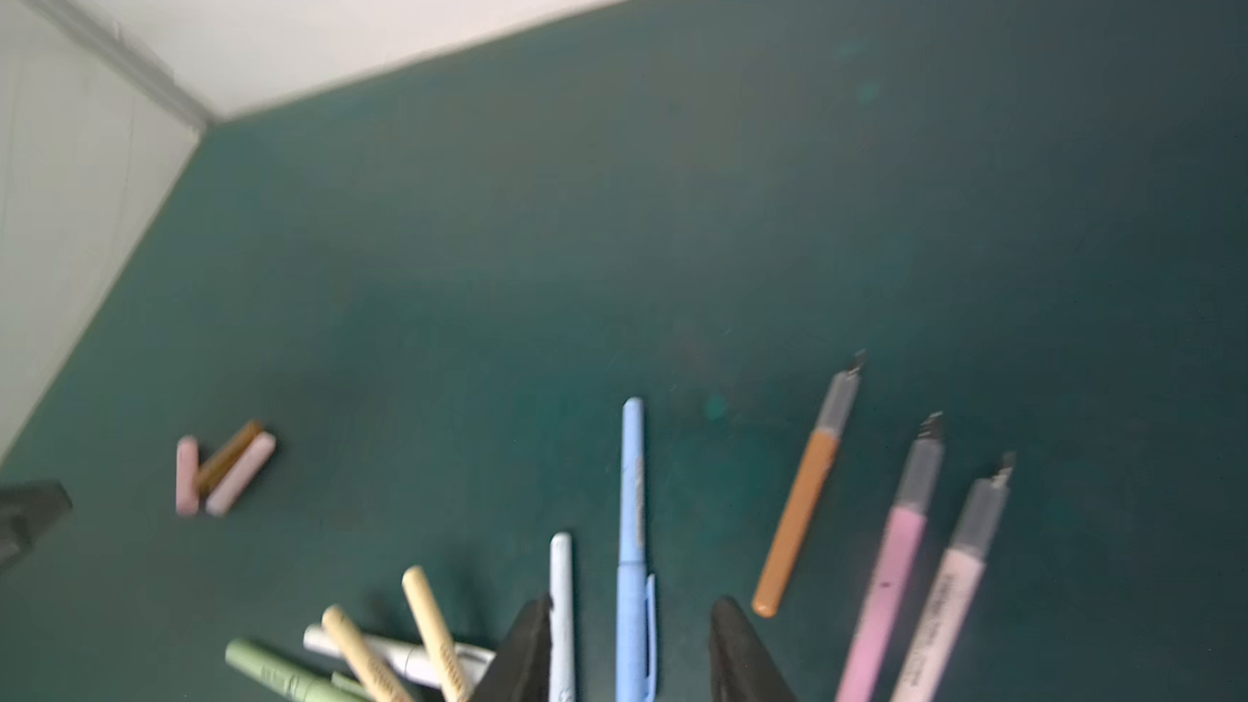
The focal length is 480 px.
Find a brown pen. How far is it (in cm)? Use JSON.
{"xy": [821, 447], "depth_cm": 22.4}
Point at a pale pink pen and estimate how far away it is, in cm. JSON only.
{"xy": [253, 459], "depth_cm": 35.6}
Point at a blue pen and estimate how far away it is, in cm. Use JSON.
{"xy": [635, 653], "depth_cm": 21.4}
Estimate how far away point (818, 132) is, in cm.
31.1
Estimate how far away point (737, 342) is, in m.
0.27
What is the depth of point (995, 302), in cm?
23.2
